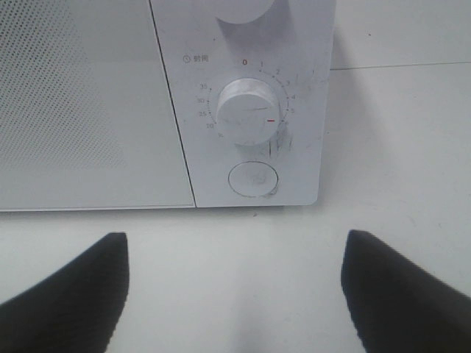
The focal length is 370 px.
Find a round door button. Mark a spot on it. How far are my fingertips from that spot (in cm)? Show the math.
Where the fingertips would meet: pixel (235, 257), depth ≈ 12.0 cm
Round door button: pixel (254, 179), depth ≈ 26.0 cm
Forward = object depth - fingertip depth = 26.0 - 12.0 = 14.0 cm
Right of the fingertips ≈ 1.3 cm
Down from the fingertips ≈ -1.9 cm
Distance = √(forward² + right² + down²) = √(14.0² + 1.3² + (-1.9)²) = 14.2 cm
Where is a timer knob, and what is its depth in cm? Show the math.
Pixel: (246, 110)
Edges: (248, 78), (248, 145)
Apparent size = 145 - 78 = 67 px
Real size ≈ 4.0 cm
Depth = focal length × real size / apparent size = 370 × 4.0 / 67 = 22.1 cm
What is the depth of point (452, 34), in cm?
53.1
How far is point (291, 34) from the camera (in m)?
0.19
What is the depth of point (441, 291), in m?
0.08
